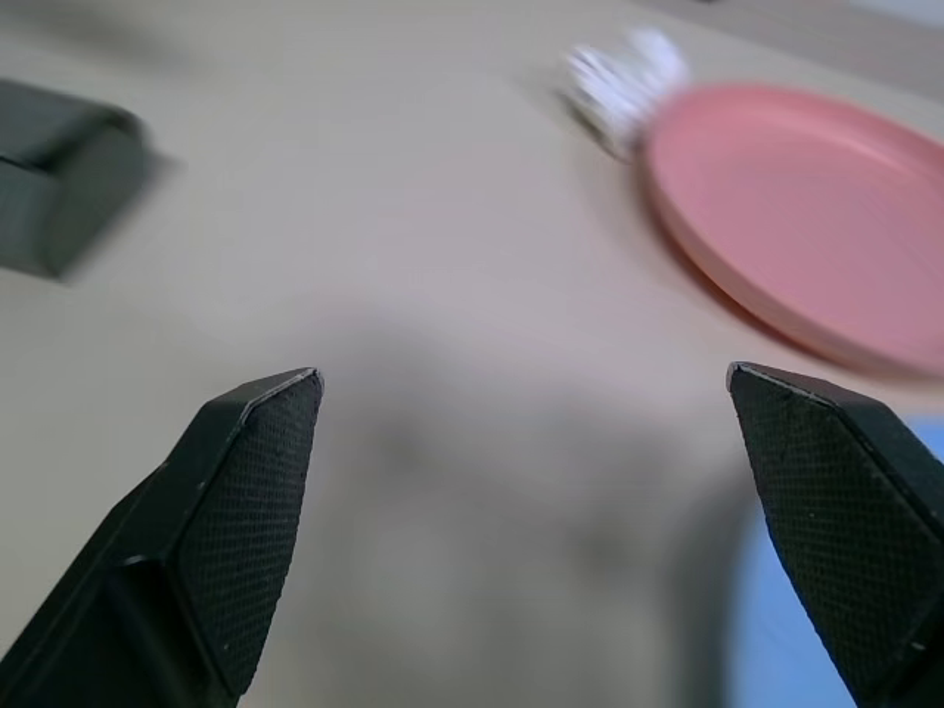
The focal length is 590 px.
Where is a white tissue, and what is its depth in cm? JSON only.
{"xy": [617, 89], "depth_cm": 27.8}
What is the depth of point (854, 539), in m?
0.069
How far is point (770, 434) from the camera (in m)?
0.088
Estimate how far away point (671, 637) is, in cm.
14.4
